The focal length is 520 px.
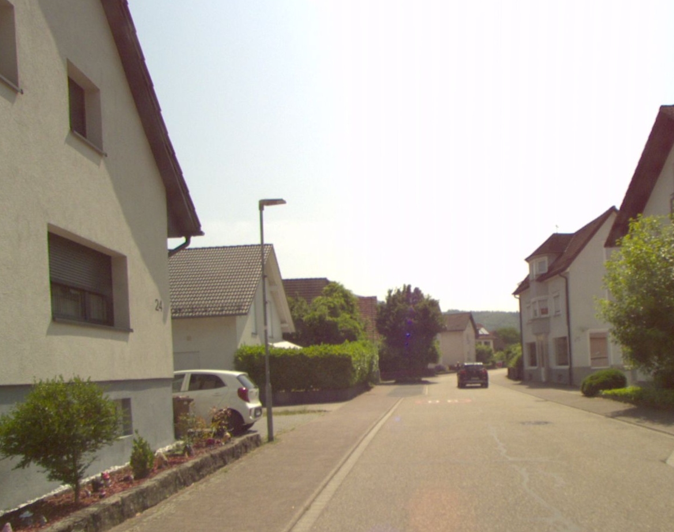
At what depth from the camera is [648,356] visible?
46.0 feet

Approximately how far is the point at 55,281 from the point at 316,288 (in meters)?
37.5

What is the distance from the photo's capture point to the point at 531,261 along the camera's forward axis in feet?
111

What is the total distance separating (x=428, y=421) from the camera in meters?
14.4

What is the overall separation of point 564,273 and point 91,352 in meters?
27.1

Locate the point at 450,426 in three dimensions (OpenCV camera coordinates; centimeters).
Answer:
(304, 419, 1309)

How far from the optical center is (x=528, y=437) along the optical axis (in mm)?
10204

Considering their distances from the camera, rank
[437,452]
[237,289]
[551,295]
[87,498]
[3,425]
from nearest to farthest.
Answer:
[3,425] < [87,498] < [437,452] < [237,289] < [551,295]

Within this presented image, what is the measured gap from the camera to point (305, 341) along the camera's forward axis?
38.1 m

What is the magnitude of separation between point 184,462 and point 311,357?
16077 millimetres

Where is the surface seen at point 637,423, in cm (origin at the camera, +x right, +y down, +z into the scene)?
(731, 372, 1143)

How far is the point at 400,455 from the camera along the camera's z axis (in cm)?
915

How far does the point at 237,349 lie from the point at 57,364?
1793 centimetres

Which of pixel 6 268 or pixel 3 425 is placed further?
pixel 6 268

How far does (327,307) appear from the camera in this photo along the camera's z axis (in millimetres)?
39738

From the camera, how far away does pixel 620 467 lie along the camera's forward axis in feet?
23.1

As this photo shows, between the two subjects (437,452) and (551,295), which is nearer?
(437,452)

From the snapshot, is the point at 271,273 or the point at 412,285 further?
the point at 412,285

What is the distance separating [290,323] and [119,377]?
25918 mm

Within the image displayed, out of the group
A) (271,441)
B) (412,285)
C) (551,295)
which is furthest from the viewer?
(412,285)

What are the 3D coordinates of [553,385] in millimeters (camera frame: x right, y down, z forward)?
(12629, 6800, 28364)

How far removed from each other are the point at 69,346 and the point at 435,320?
124ft

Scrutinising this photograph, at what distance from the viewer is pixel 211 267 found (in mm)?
28776
